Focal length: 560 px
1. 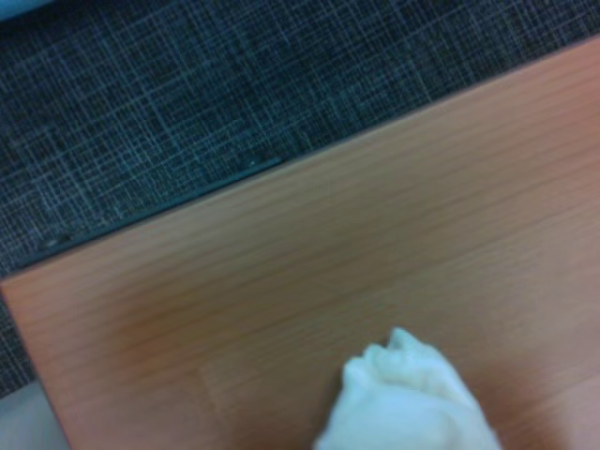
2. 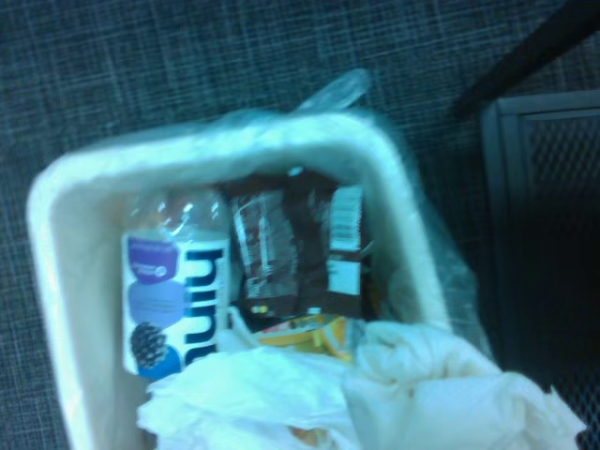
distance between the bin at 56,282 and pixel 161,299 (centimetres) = 6
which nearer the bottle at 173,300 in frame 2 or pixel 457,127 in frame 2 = bottle at 173,300 in frame 2
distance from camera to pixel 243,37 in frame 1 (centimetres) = 56
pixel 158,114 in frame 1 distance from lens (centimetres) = 57
